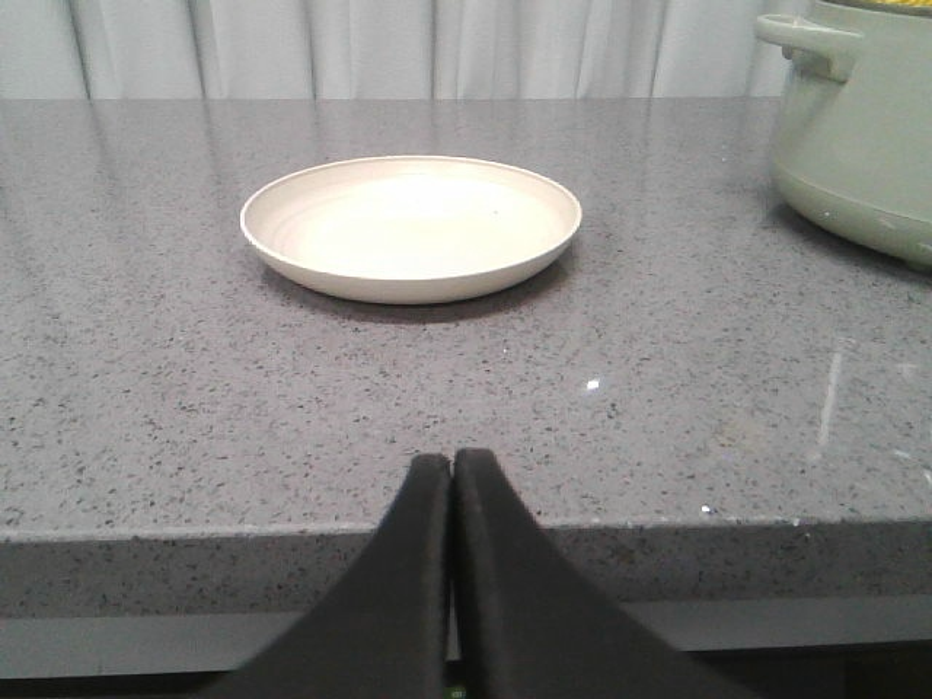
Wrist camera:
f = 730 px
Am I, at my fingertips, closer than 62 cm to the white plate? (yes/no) yes
